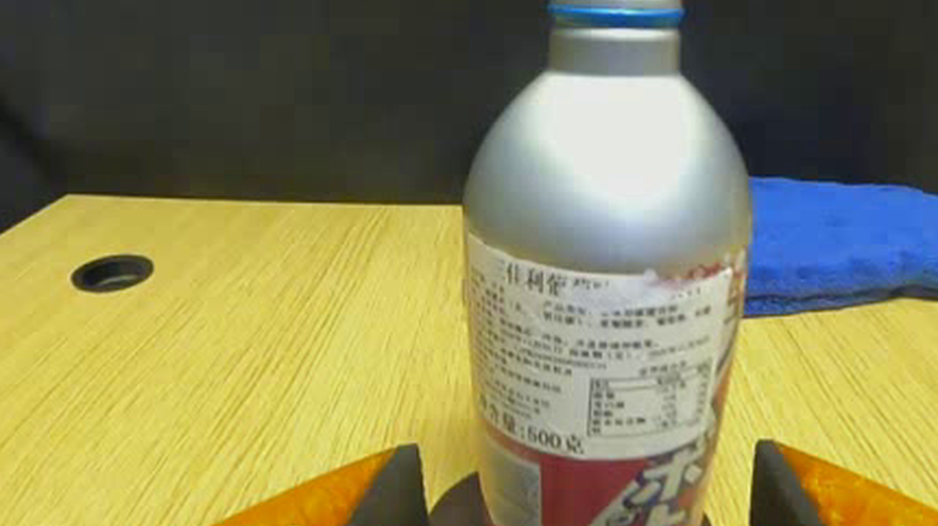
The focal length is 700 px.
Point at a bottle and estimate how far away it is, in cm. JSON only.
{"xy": [607, 175], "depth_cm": 11.3}
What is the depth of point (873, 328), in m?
0.30
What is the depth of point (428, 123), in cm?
42.1
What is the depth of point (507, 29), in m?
0.40
